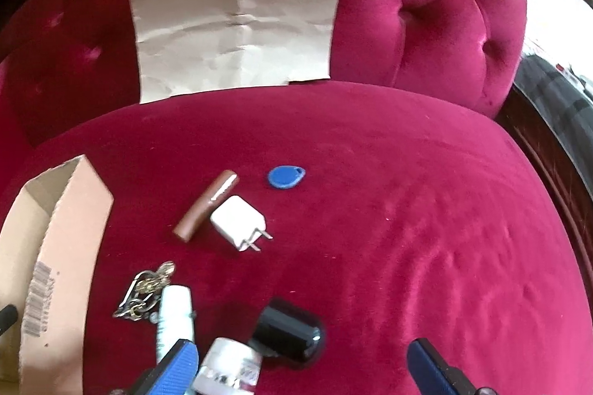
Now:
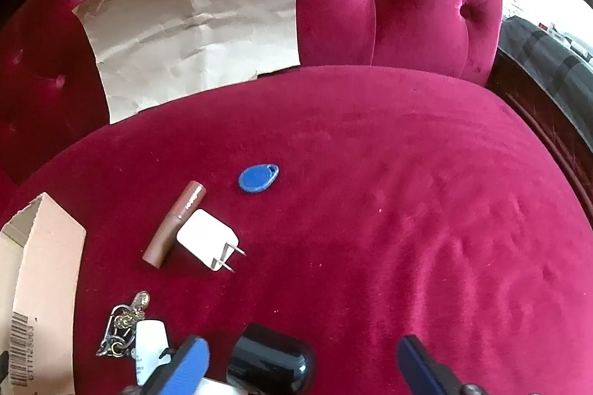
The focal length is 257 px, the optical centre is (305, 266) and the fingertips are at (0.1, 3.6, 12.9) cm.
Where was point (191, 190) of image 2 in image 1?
[225, 177]
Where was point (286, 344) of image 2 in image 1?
[304, 316]
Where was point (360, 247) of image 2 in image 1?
[369, 247]
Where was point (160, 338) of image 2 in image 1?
[186, 303]
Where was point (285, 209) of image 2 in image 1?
[308, 206]
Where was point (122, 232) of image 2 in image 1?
[152, 205]
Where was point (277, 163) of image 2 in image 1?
[304, 166]
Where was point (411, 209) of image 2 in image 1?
[414, 221]
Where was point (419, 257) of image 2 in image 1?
[416, 261]
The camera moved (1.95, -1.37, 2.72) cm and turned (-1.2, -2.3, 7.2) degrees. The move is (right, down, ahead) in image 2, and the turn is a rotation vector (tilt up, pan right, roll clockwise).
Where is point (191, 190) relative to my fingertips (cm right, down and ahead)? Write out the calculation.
In image 1: (225, 177)
Lens distortion: too large to triangulate
Depth ≈ 18.0 cm
Right of the camera ≈ -8.8 cm
Down from the camera ≈ -5.9 cm
Offset = (right, down, depth) − fingertips = (-8.8, -5.9, 18.0) − (0.1, 3.6, 12.9) = (-8.9, -9.5, 5.1) cm
Between the fingers? no
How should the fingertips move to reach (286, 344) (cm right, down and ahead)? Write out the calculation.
In image 1: (304, 316)
Lens distortion: small
Without the rotation = (304, 316) rotated by (1.2, 2.3, -7.2) degrees = (320, 310)
Shift in x = 320 − 286 = 34 px
Pixels from centre = 320 − 305 = 15 px
Depth = (focal length × move right − pixels from centre × move ahead) / shift = (257 × 1.95 − 15 × 2.72) / 34 = (501.15 − 40.8) / 34 = 460.35 / 34 = 13.5 cm
Right of the camera = (x − centre x) × depth / focal length = (286 − 305) × 13.5 / 257 = -1.0 cm
Down from the camera = (y − centre y) × depth / focal length = (344 − 266) × 13.5 / 257 = 4.1 cm
Offset = (right, down, depth) − fingertips = (-1.0, 4.1, 13.5) − (0.1, 3.6, 12.9) = (-1.1, 0.5, 0.6) cm
Between the fingers? yes
